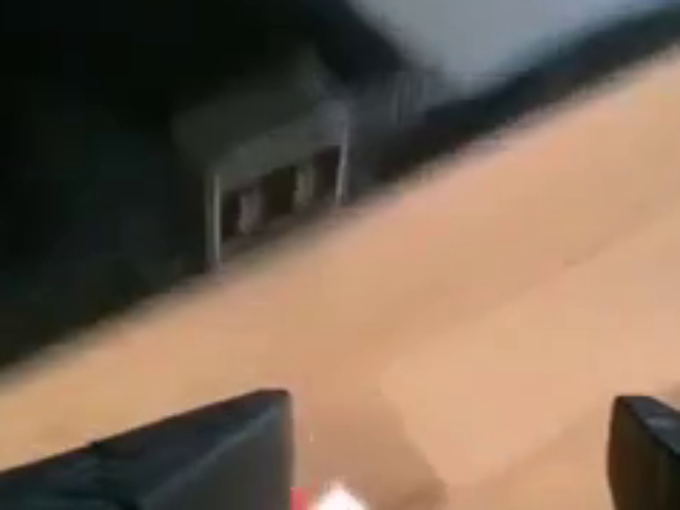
Operator: Range to the surface at (570, 246)? Use meters.
Robot: 0.296
Operator: Looking at this photo, what's the depth of the surface at (311, 462)? Use meters.
Robot: 0.253
Operator: Is the surface at (78, 135) nearer to the camera than the surface at (106, 428), or the other way round?
Robot: surface at (106, 428)
Operator: Please report the distance between the lens and the surface at (106, 223). Use meters.
Robot: 0.278
Operator: Find the distance between the surface at (291, 232) and the camera. Use meters.
Robot: 0.284
Operator: distance from camera to the surface at (408, 343)? Use meters.
Robot: 0.273
Operator: Judging from the image, how far is the surface at (106, 223) from the surface at (408, 343)? Use meters.
Robot: 0.096
